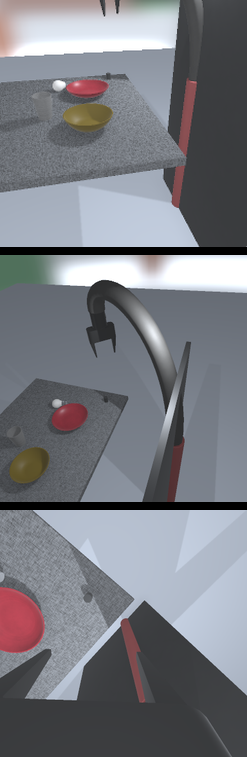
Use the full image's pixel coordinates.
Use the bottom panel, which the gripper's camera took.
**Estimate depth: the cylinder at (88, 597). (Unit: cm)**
40.1 cm

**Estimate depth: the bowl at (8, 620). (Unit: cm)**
42.9 cm

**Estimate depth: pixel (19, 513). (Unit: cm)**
33.6 cm

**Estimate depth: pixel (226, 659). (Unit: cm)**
159.7 cm

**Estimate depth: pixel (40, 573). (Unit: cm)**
39.3 cm

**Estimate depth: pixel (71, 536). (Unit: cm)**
104.3 cm

